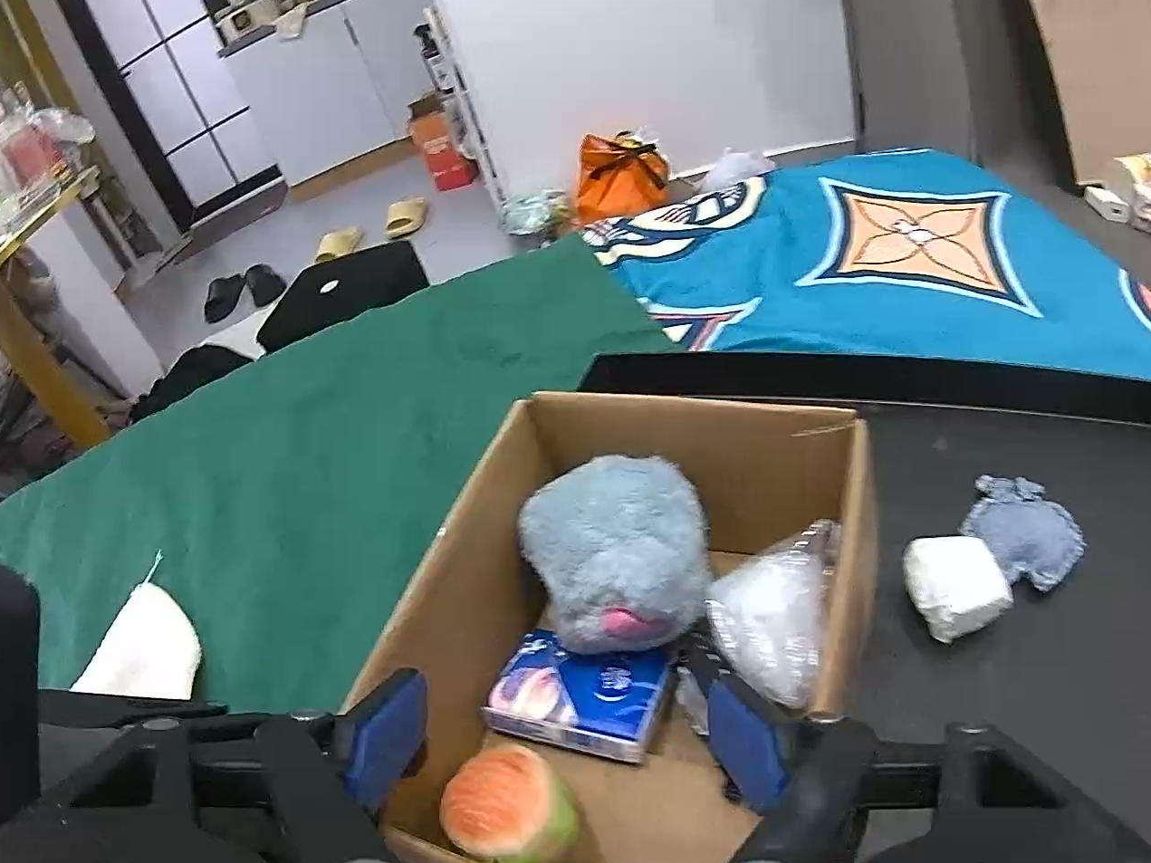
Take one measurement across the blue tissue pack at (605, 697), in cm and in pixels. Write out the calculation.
True size ≈ 7.1 cm
Opposite edges: (501, 674), (663, 710)
Size in pixels = √((663 − 501)² + (710 − 674)²) = 166 px
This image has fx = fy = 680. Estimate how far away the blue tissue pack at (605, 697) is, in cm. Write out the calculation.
Depth = focal length × true size / size in pixels = 680 × 7.1 / 166 = 29.1 cm
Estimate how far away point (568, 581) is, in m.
0.255
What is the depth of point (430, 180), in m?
2.059
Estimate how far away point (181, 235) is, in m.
2.700
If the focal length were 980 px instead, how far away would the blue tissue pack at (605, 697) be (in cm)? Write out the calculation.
Depth = focal length × true size / size in pixels = 980 × 7.1 / 166 = 41.9 cm
